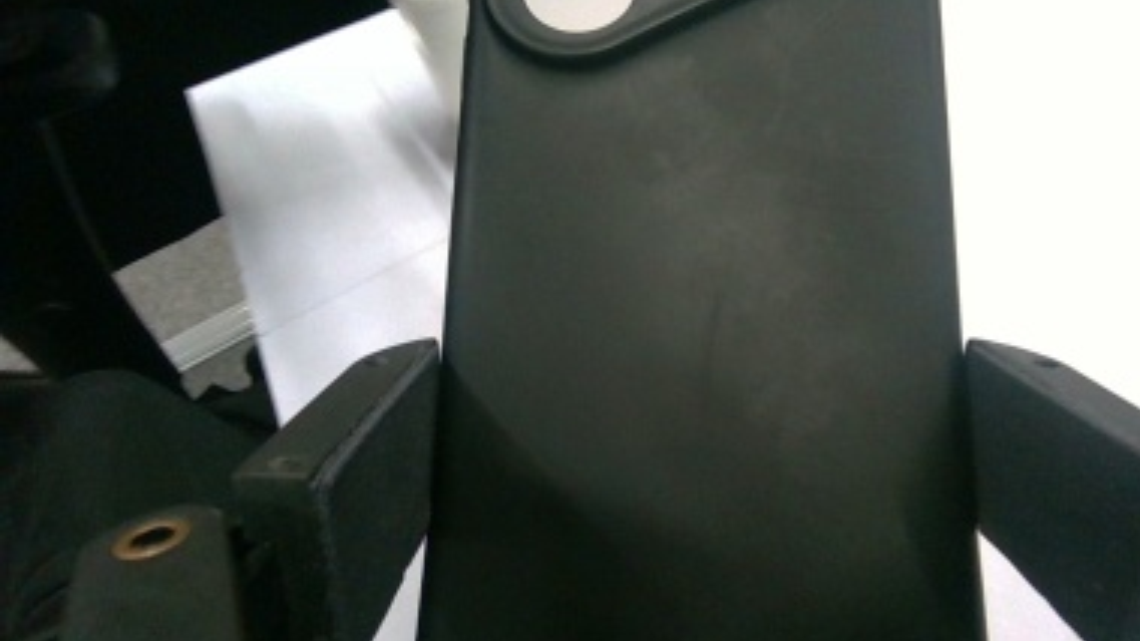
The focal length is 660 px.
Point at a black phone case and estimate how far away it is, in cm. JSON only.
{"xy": [702, 534], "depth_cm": 7.9}
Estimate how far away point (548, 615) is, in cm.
7.8
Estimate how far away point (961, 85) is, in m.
0.320
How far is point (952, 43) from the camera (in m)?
0.340
